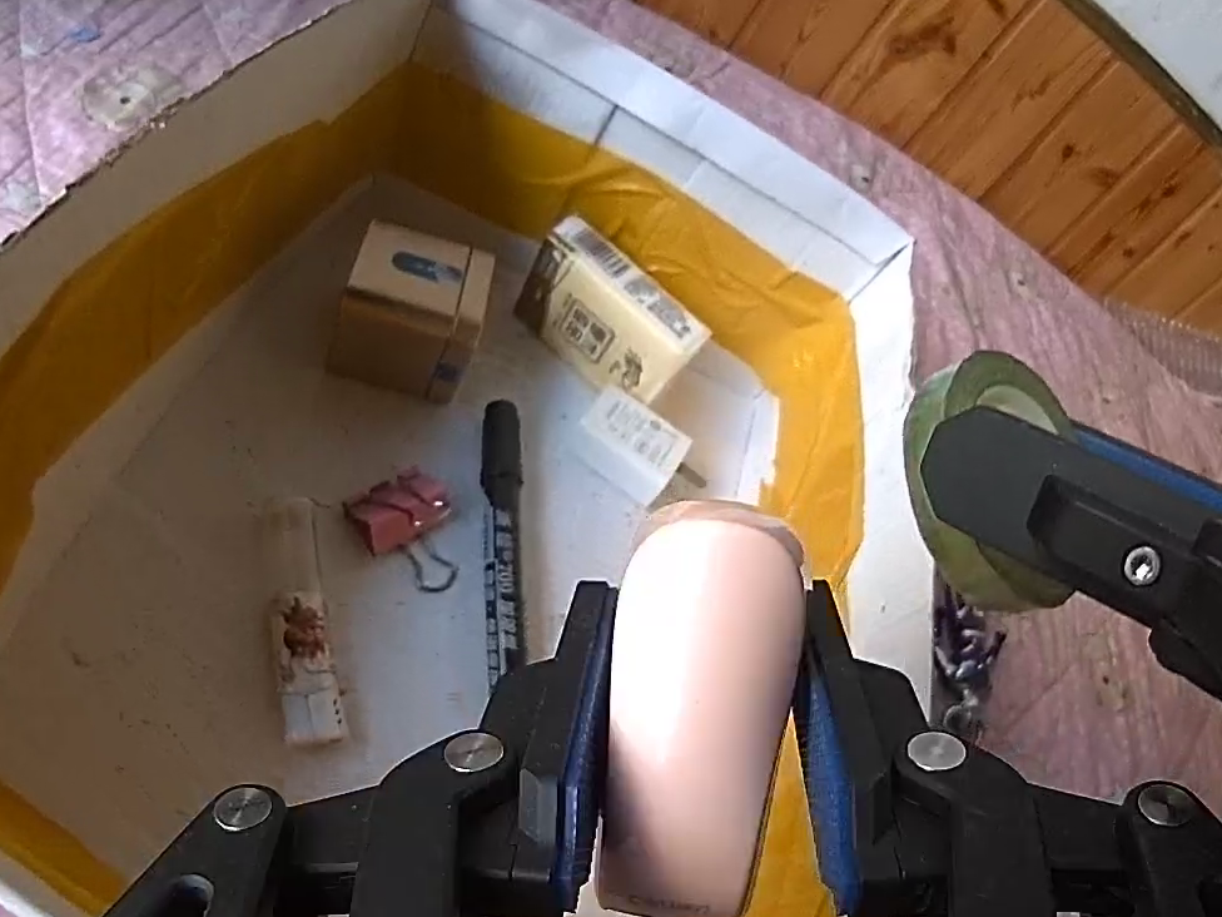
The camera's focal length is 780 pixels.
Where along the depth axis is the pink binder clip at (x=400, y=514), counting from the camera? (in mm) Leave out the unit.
240
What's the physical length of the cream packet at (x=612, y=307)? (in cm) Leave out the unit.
7.3
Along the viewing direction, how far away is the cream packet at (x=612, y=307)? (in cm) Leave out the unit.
29.6
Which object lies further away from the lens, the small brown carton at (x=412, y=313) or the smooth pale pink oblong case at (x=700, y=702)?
small brown carton
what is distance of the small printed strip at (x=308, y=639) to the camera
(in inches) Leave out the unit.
8.0
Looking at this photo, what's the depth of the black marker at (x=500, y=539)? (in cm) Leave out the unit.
25.2
